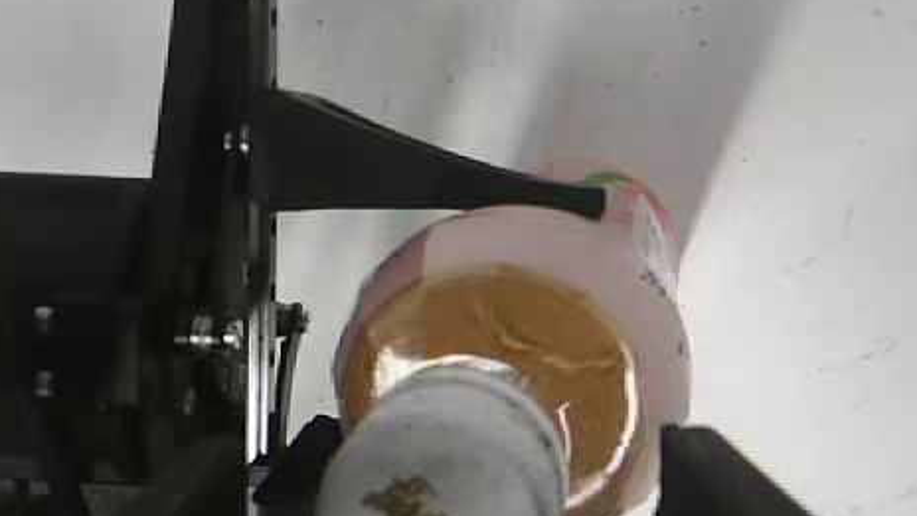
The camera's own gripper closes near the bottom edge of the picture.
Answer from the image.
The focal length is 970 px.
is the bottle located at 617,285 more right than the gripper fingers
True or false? true
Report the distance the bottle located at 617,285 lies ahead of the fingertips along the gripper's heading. Approx. 1.7 inches.
